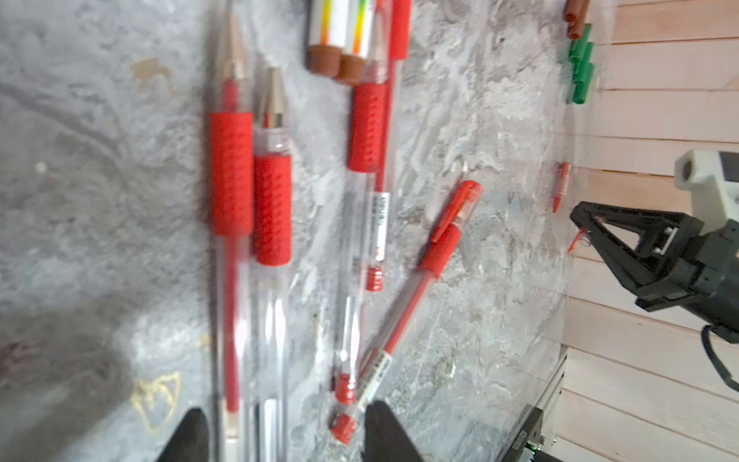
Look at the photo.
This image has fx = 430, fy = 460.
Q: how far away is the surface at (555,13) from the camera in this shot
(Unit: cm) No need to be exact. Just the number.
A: 36
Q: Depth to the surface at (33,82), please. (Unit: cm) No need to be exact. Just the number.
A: 6
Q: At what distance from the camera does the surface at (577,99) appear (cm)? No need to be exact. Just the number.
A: 48
